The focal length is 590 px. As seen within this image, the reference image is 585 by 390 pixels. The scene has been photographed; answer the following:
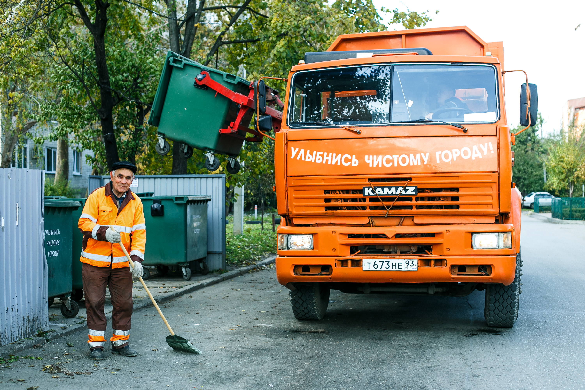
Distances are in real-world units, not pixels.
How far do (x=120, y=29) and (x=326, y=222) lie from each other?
33.2 ft

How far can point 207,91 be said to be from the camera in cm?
834

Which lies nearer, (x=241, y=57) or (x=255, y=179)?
(x=241, y=57)

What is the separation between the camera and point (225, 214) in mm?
10891

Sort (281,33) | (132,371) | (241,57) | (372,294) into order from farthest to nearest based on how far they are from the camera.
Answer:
(241,57) → (281,33) → (372,294) → (132,371)

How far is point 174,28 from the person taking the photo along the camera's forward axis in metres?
12.9

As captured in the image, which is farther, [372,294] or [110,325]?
[372,294]

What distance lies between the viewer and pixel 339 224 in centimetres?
575

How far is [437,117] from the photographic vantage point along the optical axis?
575 cm

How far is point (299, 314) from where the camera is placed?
6590 millimetres

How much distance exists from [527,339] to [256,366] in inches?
107

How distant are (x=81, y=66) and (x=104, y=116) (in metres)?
2.28

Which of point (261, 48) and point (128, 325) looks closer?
point (128, 325)

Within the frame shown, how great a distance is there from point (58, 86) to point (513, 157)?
11.4 metres

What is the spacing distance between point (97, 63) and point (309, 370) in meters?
8.50

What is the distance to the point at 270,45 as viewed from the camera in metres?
12.4

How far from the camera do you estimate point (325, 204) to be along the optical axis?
5773mm

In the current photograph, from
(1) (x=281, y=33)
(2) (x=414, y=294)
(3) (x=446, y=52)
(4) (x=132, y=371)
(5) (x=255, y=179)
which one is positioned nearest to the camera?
(4) (x=132, y=371)

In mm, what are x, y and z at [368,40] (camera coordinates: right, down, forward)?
(1002, -2029, 7711)

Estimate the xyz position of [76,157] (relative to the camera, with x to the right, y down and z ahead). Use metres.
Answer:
(-12.13, -2.12, 32.97)

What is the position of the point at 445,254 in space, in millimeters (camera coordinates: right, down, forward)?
(1429, 559, 5480)

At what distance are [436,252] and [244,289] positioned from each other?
4.43 metres

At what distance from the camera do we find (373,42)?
7.67 m
